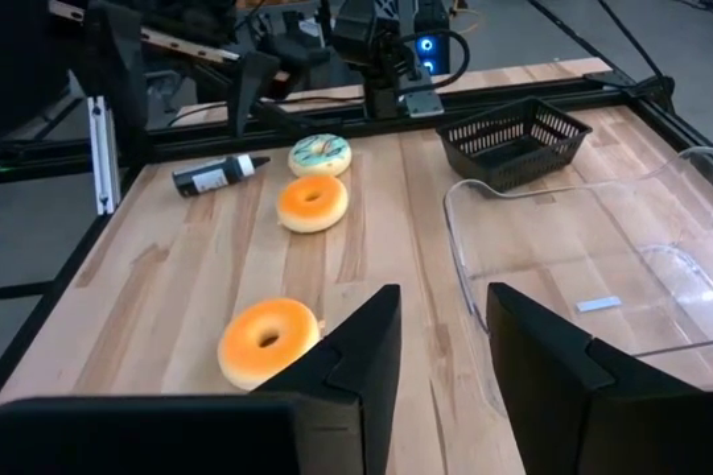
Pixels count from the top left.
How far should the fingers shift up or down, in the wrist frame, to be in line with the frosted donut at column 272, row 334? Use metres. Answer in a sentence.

Looking through the wrist camera, the vertical separation between the gripper's forward line and the frosted donut at column 272, row 334 is 0.150m down.

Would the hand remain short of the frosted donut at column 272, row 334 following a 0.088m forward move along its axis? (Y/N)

Y

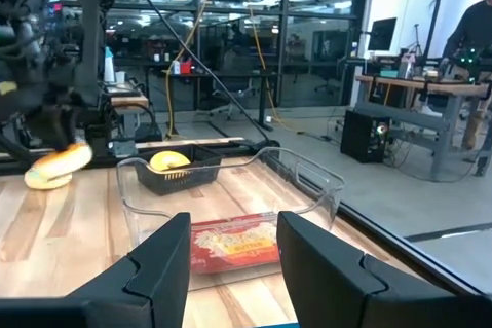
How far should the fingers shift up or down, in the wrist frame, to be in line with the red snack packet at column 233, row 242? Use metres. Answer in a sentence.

Looking through the wrist camera, the vertical separation between the gripper's forward line and the red snack packet at column 233, row 242 is 0.167m down.

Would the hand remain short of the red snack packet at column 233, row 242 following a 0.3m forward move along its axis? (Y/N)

N

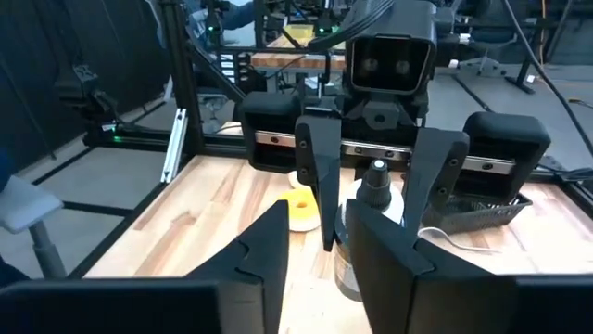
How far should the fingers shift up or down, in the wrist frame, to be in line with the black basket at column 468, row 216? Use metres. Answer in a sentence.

Looking through the wrist camera, the vertical separation between the gripper's forward line and the black basket at column 468, row 216 is 0.163m down.

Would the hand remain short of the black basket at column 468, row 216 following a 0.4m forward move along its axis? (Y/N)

N

